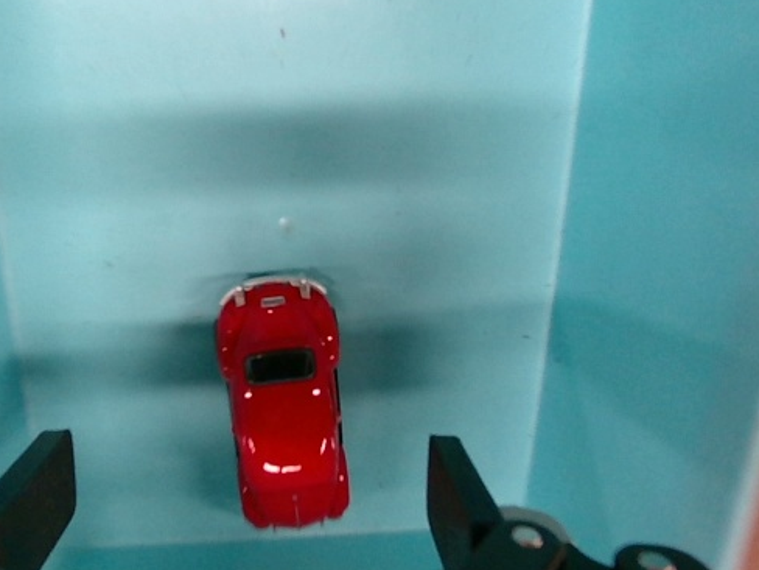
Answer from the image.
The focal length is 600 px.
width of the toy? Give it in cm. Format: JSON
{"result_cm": 3.8}
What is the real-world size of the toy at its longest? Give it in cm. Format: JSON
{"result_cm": 9.3}
